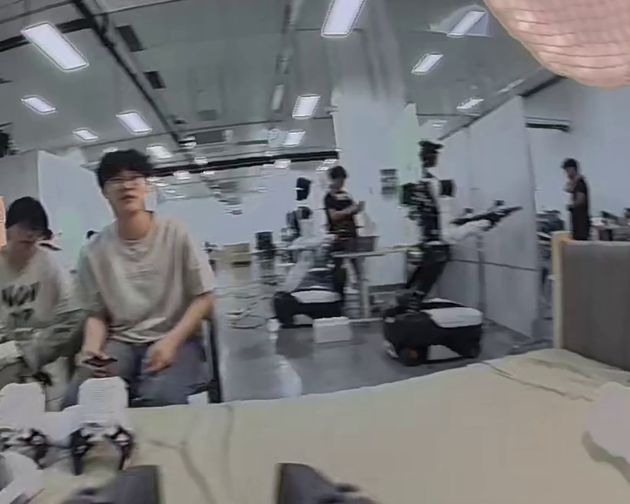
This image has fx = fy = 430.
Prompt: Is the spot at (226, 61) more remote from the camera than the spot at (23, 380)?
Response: Yes

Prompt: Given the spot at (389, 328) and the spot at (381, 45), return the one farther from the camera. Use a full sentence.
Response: Between the spot at (389, 328) and the spot at (381, 45), the one lying at greater depth is the spot at (381, 45).

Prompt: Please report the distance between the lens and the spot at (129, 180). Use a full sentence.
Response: Measured from the camera, the spot at (129, 180) is 1.41 m away.

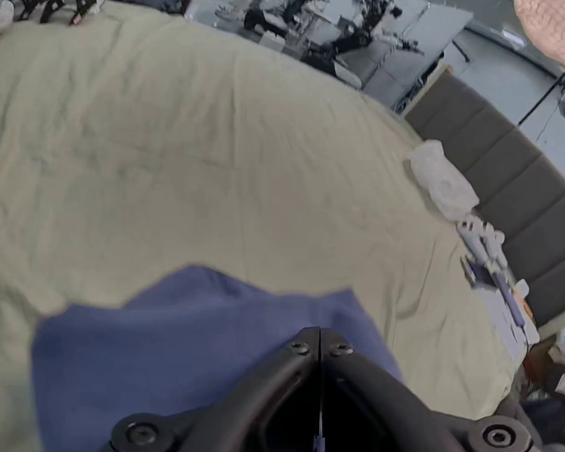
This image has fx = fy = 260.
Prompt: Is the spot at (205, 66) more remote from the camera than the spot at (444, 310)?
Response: Yes

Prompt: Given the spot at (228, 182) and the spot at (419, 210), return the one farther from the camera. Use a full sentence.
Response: Between the spot at (228, 182) and the spot at (419, 210), the one lying at greater depth is the spot at (419, 210).

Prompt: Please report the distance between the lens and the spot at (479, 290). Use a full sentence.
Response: Measured from the camera, the spot at (479, 290) is 0.40 m away.

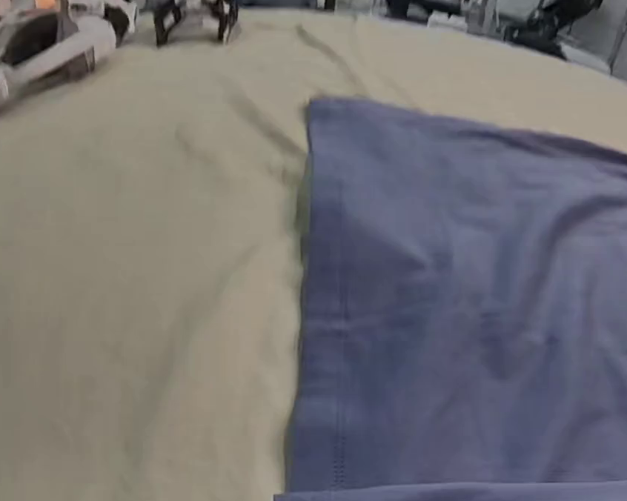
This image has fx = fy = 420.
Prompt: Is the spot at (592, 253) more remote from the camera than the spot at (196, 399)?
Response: Yes

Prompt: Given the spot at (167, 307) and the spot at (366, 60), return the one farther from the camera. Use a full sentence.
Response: Between the spot at (167, 307) and the spot at (366, 60), the one lying at greater depth is the spot at (366, 60).

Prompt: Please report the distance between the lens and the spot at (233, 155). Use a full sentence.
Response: Measured from the camera, the spot at (233, 155) is 0.32 m away.

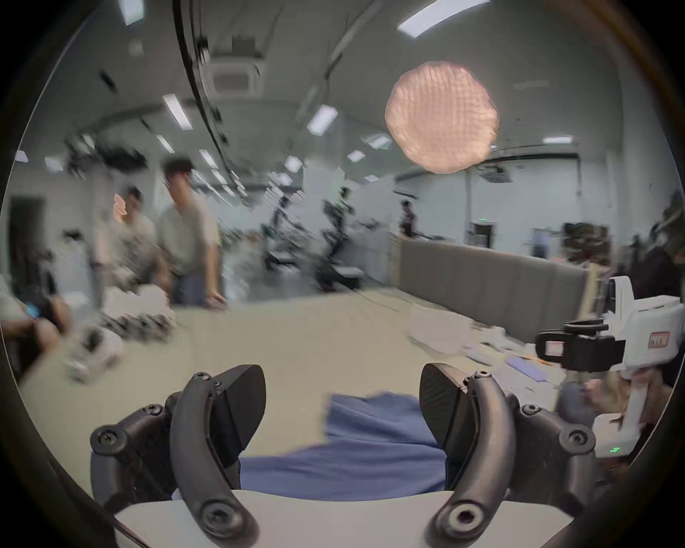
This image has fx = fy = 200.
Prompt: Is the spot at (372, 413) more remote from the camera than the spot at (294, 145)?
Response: No

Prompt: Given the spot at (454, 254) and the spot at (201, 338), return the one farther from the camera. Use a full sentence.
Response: Between the spot at (454, 254) and the spot at (201, 338), the one lying at greater depth is the spot at (454, 254).

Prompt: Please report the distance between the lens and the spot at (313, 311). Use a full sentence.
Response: Measured from the camera, the spot at (313, 311) is 0.96 m away.

